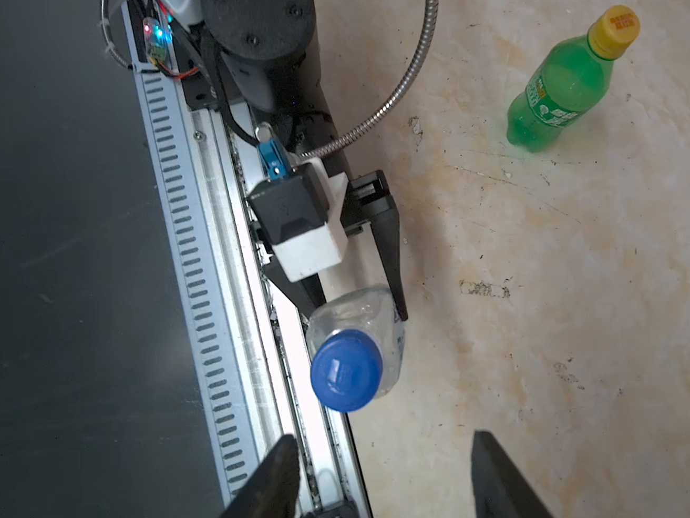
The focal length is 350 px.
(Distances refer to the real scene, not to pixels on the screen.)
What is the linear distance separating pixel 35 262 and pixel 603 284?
24.06 inches

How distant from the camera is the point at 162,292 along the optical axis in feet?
1.293

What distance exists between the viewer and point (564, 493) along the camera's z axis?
0.347 meters

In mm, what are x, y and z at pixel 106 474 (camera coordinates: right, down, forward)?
(-227, 195, 374)

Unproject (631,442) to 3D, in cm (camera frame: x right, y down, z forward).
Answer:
(31.2, 18.6, 34.9)

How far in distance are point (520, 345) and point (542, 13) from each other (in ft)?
1.259

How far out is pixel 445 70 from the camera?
41.2cm

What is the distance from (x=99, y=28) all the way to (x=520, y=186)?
510 mm

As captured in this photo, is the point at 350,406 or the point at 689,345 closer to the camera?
the point at 350,406

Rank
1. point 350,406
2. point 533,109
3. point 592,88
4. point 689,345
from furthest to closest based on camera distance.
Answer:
1. point 689,345
2. point 533,109
3. point 592,88
4. point 350,406

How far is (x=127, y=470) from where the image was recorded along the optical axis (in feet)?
1.225

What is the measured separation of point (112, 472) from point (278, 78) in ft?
1.254

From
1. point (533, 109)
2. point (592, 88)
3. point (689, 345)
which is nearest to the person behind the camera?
point (592, 88)

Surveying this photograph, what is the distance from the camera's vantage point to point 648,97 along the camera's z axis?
0.396m

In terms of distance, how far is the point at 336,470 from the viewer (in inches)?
14.26

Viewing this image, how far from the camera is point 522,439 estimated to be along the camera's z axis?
0.356 m

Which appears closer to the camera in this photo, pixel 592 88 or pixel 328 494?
pixel 592 88

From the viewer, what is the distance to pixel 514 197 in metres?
0.389

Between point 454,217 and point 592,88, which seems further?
point 454,217

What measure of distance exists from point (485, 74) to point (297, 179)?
35.7cm

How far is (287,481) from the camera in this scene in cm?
8.7

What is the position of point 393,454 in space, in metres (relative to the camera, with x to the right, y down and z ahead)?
(0.052, 0.188, 0.361)

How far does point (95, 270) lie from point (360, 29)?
1.262 ft
